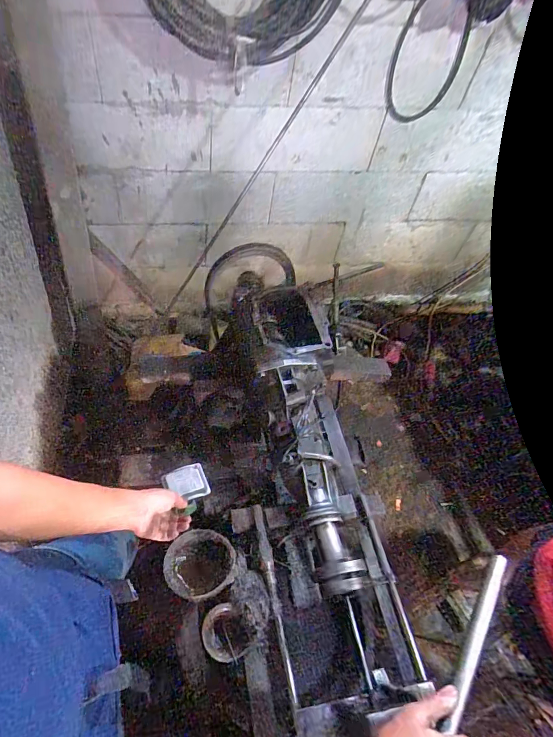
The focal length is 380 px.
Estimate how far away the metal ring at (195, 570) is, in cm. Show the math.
Opposite edges: (198, 529), (198, 603)
Physical size ≈ 13.4 cm
Apparent size = 603 - 529 = 74 px
Distance from the camera = focal length × physical size / apparent size = 380 × 13.4 / 74 = 68.8 cm
